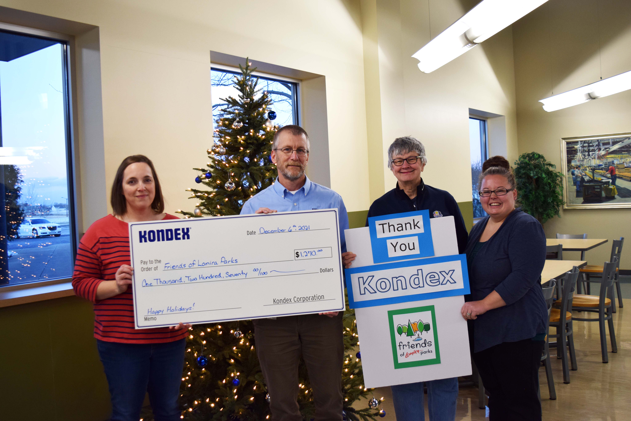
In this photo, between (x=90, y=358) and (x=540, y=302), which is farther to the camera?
(x=90, y=358)

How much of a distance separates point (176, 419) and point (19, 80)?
7.88 ft

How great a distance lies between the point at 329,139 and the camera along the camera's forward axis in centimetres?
469

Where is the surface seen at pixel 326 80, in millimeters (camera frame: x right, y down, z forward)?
(112, -1373, 4652)

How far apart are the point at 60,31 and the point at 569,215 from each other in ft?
27.8

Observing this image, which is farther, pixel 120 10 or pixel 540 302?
pixel 120 10

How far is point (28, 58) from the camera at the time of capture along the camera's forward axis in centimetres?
292

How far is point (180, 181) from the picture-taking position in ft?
11.2

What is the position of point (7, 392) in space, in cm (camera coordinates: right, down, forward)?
(-177, 105, 253)

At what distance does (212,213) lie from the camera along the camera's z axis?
2.64 metres

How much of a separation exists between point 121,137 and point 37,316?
1.25m

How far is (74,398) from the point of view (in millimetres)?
2803

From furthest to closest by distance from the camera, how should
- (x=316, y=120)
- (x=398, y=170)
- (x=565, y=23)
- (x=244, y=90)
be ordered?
(x=565, y=23) → (x=316, y=120) → (x=244, y=90) → (x=398, y=170)

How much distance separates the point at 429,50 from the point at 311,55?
1234 millimetres

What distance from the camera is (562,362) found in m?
3.52

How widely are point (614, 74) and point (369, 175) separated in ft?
18.1

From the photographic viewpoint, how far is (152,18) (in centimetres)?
328

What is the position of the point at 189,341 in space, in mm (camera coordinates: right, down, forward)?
(-723, 751, 2529)

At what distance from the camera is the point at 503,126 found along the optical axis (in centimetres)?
835

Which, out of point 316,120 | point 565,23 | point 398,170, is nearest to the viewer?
point 398,170

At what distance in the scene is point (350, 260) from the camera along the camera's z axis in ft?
6.40

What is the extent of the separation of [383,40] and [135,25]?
2.91m
